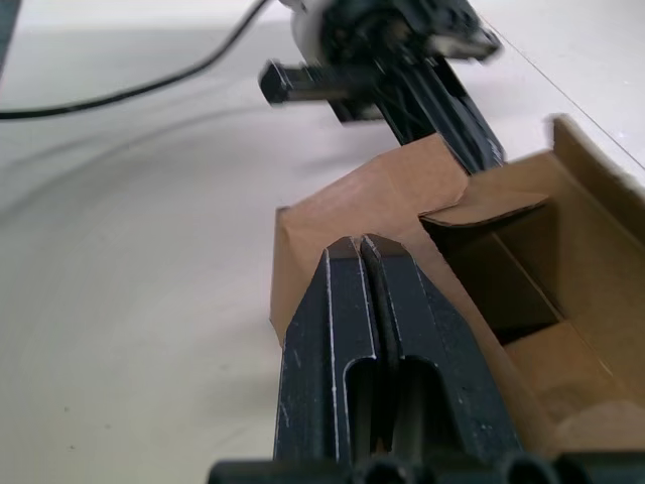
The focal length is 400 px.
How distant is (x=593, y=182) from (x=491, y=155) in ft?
0.163

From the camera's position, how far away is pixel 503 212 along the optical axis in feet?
0.356

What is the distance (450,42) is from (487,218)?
0.283 ft

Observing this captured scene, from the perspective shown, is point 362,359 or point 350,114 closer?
point 362,359

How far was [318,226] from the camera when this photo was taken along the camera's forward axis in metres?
0.113

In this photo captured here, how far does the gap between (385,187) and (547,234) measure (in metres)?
0.048

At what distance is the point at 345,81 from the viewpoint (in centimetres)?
15.3

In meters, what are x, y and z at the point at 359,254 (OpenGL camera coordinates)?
(0.008, -0.003, -0.082)

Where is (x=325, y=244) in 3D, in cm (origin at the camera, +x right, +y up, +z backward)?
(0.1, -0.1, -10.8)

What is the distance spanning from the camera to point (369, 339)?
6.2 centimetres

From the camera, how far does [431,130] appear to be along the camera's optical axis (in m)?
0.148

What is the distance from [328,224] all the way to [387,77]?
7.9 cm

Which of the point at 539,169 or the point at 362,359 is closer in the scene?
the point at 362,359

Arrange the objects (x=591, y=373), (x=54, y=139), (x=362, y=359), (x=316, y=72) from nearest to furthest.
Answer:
(x=362, y=359)
(x=591, y=373)
(x=316, y=72)
(x=54, y=139)

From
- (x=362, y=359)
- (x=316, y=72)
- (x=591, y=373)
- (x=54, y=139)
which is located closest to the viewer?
(x=362, y=359)

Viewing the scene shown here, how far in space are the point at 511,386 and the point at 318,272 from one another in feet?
0.146

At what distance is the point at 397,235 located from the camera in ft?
0.354

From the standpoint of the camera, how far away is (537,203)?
0.107 meters

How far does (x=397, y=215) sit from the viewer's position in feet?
0.367

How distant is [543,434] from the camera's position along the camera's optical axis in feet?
0.242

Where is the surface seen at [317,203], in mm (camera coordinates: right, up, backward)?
(-1, 11, -120)

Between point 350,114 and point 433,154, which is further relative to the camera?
point 350,114

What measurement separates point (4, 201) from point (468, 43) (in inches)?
8.87
